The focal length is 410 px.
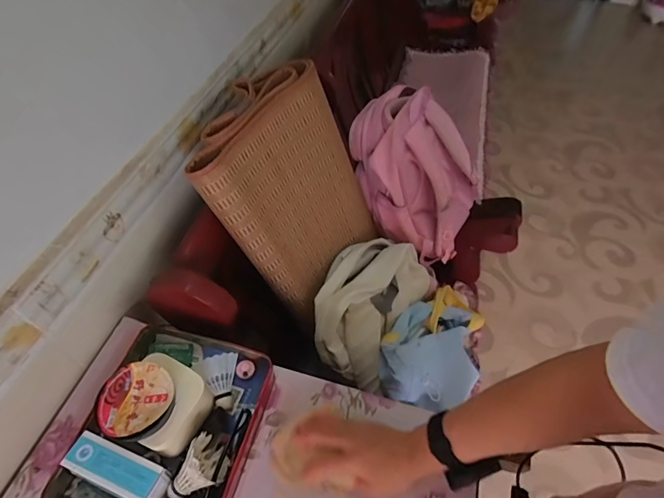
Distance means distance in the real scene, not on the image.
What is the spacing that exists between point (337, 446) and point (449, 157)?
2.505 ft

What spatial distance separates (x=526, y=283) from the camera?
1.644 m

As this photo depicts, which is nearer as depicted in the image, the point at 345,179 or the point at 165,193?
the point at 165,193

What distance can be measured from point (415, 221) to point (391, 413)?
0.514 metres

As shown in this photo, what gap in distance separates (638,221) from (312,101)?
6.056ft

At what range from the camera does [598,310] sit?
155.1 cm

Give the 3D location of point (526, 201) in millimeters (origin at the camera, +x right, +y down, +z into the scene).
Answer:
(915, -224, 1910)

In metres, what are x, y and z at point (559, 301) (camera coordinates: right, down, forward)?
(0.884, 0.205, 1.579)

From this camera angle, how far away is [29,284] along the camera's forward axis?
1.655ft

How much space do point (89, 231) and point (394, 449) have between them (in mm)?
513

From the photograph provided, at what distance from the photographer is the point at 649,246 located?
1.787 metres

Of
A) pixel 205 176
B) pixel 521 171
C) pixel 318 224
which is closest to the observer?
pixel 205 176

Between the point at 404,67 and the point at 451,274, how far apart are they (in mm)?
1317

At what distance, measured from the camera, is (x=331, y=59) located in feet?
4.522

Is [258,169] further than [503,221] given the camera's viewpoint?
No

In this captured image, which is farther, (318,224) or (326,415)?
(318,224)

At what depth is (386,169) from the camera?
34.81 inches

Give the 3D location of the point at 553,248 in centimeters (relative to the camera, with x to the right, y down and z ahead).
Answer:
(94.9, -0.2, 173.7)

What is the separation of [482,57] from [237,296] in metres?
1.968

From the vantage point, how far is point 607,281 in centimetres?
163.9

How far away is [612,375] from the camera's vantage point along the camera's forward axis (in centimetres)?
29.6

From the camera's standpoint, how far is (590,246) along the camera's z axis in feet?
5.782

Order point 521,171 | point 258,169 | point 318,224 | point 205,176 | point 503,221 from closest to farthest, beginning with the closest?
point 205,176 → point 258,169 → point 318,224 → point 503,221 → point 521,171
